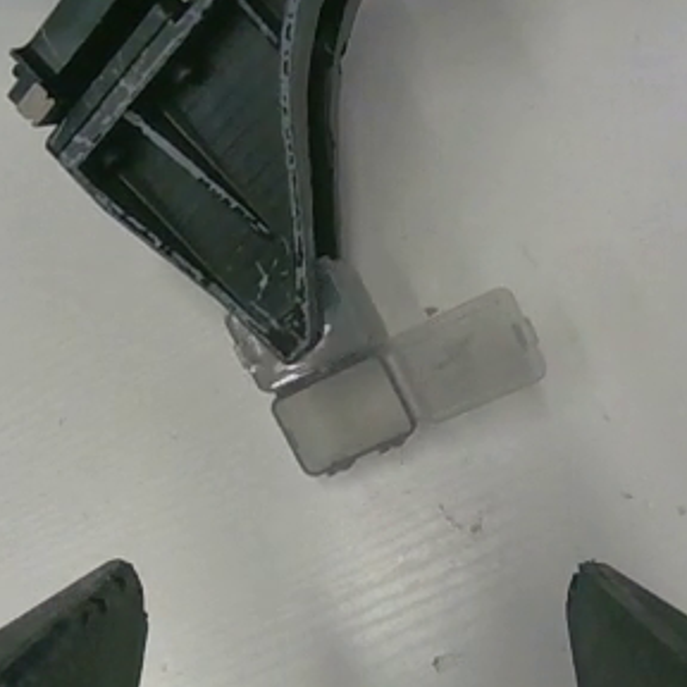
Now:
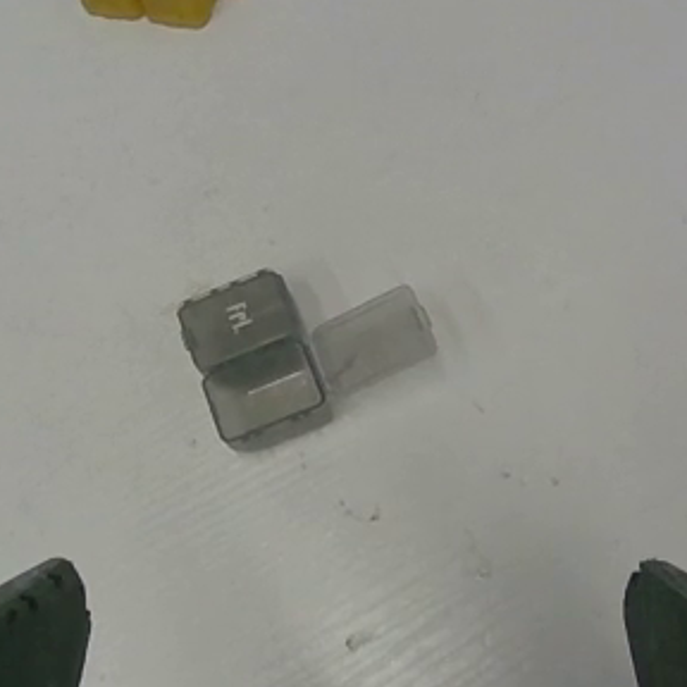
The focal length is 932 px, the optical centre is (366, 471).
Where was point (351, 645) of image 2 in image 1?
[438, 666]
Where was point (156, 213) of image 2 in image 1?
hidden
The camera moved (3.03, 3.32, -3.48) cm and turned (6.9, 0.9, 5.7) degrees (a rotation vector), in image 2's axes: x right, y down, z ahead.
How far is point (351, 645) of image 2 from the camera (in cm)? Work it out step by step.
Match in image 1: (438, 666)
Lens distortion: small
Corrected for the turn = (438, 666) rotated by (-6.9, -0.9, -5.7) degrees = (451, 778)
Parallax in y = 778 - 645 = 133 px
Pixels from centre = 778 - 471 = 307 px
Depth = (focal length * move down - pixels from centre * move ahead) / parallax = (932 * 3.32 - 307 * (-3.48)) / 133 = (3094.24 - (-1068.36)) / 133 = 4162.6 / 133 = 31.3 cm
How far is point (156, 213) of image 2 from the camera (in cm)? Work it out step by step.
Match in image 1: hidden, so can't triangulate
Depth by eye: about 36.7 cm
